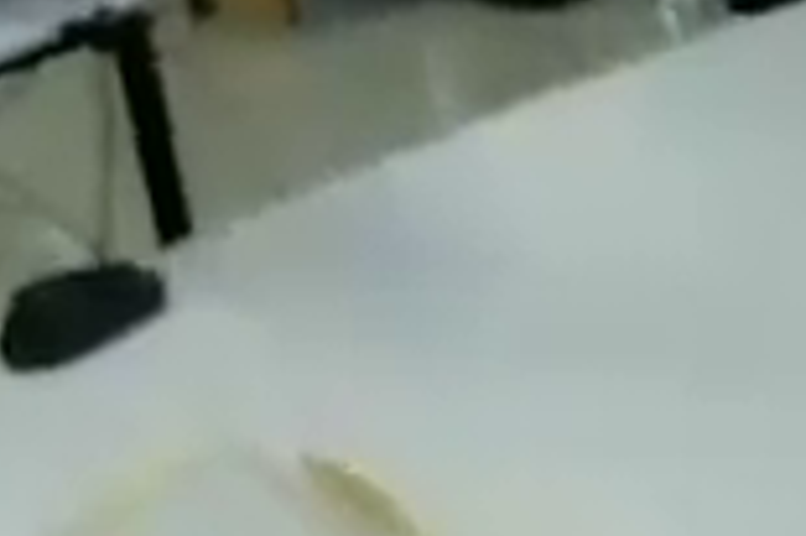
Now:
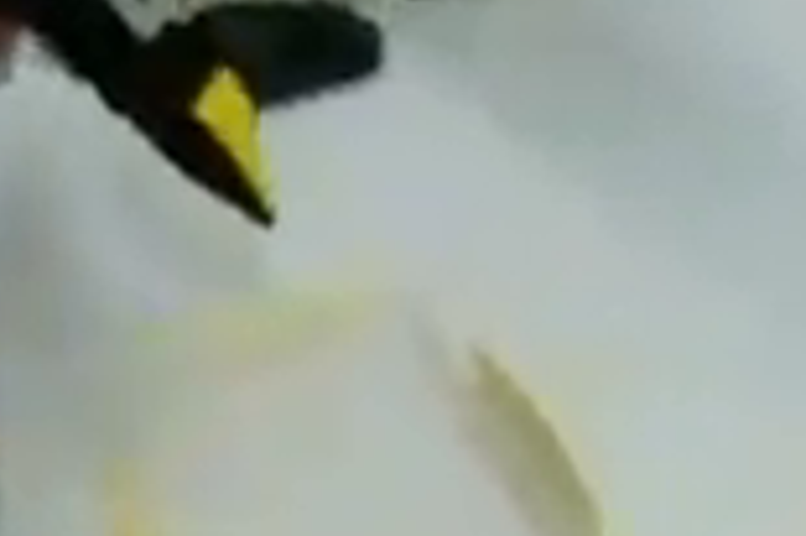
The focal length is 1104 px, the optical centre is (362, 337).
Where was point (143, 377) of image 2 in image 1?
out of view
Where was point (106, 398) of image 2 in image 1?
out of view
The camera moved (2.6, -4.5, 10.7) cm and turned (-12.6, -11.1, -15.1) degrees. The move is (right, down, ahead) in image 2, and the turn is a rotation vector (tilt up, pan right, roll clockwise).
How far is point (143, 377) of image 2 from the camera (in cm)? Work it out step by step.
In image 1: out of view, so can't triangulate
Estimated depth ≈ 31.7 cm
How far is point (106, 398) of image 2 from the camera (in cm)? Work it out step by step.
In image 1: out of view, so can't triangulate
Estimated depth ≈ 31.0 cm
